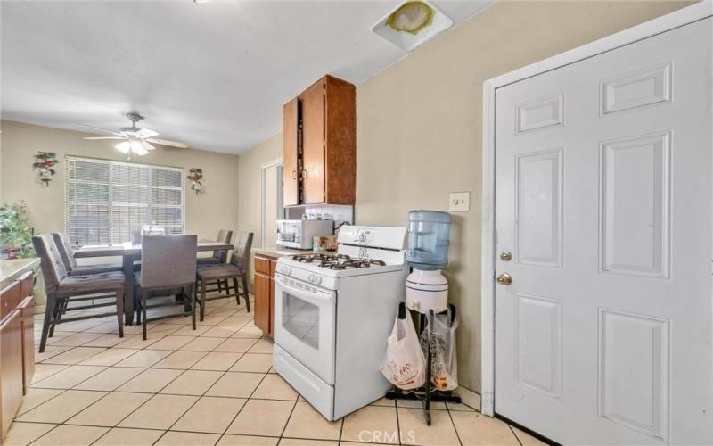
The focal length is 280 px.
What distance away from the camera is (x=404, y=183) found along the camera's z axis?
219cm

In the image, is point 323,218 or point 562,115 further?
point 323,218

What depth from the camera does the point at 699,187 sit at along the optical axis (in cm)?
106

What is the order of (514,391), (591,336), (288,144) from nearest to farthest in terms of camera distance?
(591,336)
(514,391)
(288,144)

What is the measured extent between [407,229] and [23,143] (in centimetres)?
500

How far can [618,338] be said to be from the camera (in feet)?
4.05

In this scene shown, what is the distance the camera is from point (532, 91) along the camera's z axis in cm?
148

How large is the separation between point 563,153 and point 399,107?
4.04 ft

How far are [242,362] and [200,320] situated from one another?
4.20 feet

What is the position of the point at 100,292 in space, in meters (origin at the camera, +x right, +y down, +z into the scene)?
(-2.47, 0.67, 2.71)

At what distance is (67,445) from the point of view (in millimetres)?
1396

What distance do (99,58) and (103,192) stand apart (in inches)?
110

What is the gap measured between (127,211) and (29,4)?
3.41 metres

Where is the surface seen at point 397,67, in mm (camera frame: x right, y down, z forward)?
(332, -1247, 2256)

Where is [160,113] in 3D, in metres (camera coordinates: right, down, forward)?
(-2.31, -1.29, 3.32)

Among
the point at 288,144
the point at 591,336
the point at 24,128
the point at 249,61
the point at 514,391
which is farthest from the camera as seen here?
the point at 24,128

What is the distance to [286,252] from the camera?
101 inches

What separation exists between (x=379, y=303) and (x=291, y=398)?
0.83m

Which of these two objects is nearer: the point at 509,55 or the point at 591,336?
the point at 591,336

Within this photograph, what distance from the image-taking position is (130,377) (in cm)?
202

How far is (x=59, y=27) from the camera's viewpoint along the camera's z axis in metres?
1.84

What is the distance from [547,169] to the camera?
4.71 feet

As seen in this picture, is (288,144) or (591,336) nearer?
(591,336)
